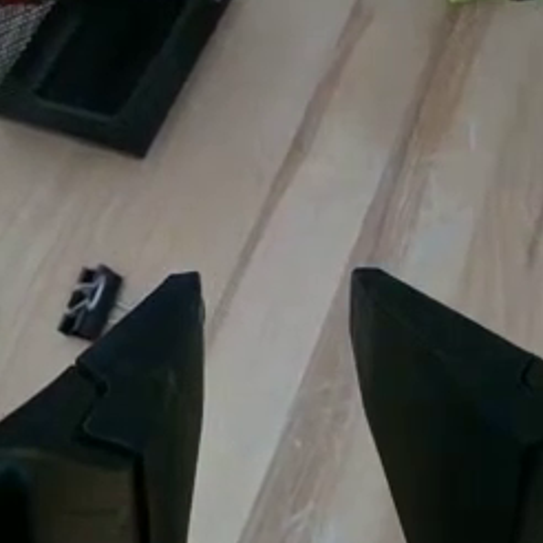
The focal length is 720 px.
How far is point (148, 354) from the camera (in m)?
0.076
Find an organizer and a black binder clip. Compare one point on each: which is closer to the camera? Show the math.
Organizer: at (73, 60), depth ≈ 40.6 cm
Black binder clip: at (98, 283), depth ≈ 32.9 cm
Compare the depths: 32.9 < 40.6
Closer to the camera: black binder clip
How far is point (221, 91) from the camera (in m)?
0.385
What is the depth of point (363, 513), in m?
0.266
